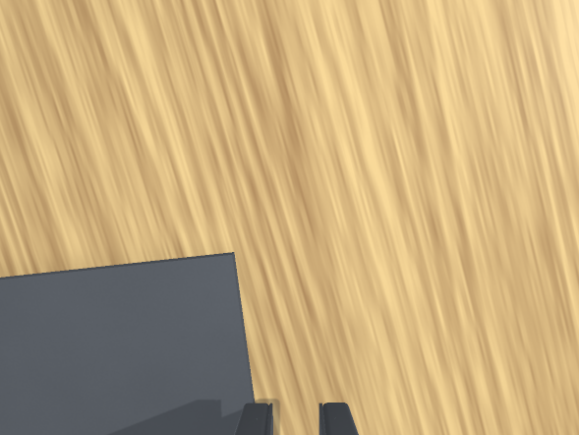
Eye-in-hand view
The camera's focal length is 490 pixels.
Going straight from the spot at pixel (448, 378) to the tile at (113, 356) covers 108 mm.
Going straight from the spot at pixel (476, 292) to the spot at pixel (216, 71) covers 106 mm.
Going straight from the spot at pixel (175, 409) to the spot at pixel (65, 220) covers 71 mm.
